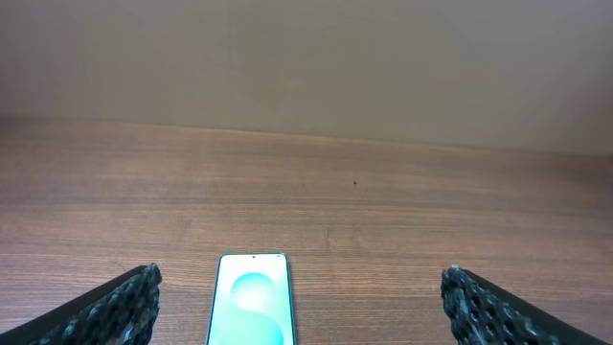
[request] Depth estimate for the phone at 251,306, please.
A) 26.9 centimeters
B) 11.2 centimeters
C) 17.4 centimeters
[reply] A
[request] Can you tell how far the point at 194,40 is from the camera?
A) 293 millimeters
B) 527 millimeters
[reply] B
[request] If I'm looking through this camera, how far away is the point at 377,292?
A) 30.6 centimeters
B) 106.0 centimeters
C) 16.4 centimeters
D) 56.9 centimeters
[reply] A
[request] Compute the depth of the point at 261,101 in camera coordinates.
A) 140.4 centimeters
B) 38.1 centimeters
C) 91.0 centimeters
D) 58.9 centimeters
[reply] D
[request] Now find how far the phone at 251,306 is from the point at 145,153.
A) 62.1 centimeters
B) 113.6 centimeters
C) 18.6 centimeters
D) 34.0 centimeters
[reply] D
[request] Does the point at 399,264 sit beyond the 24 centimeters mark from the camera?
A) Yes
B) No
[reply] A
